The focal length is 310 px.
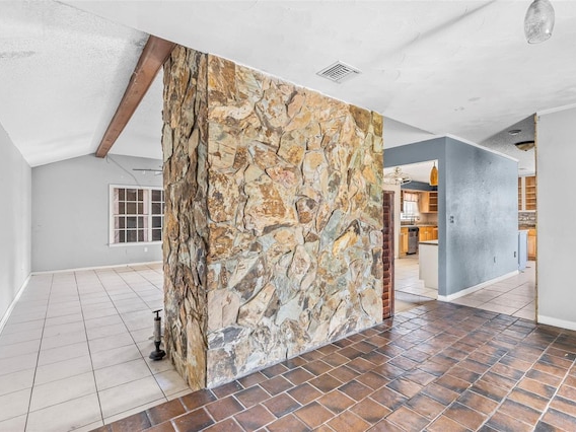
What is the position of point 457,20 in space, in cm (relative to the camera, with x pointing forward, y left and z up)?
(190, -105, 120)

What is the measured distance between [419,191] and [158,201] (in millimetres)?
8060

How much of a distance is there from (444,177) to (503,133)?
1038 mm

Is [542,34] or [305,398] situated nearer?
[542,34]

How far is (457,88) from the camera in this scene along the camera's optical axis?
294 cm

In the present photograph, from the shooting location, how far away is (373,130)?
3471mm

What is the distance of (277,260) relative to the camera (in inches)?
101

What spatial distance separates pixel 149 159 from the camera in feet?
26.0

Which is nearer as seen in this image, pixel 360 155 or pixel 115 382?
pixel 115 382

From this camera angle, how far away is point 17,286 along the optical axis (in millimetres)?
4896

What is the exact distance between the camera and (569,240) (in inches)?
135

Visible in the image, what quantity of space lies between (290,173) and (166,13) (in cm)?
136

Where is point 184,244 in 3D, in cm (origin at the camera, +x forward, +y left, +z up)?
(251, 82, -23)

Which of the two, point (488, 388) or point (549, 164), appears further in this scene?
point (549, 164)

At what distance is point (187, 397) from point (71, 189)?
6.52 m

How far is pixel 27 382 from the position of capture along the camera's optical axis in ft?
8.04

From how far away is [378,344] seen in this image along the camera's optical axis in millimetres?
2998

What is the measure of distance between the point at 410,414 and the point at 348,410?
0.38 metres

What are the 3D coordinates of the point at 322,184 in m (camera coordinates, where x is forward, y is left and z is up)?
(2.92, -0.33, 0.30)

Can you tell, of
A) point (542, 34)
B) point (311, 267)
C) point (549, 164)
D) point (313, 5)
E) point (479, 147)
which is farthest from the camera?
point (479, 147)

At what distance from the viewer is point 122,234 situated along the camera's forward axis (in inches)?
299

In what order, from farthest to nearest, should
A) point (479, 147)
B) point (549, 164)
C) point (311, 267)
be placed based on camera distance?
point (479, 147) > point (549, 164) > point (311, 267)

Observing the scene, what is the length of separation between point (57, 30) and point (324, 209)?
2358mm
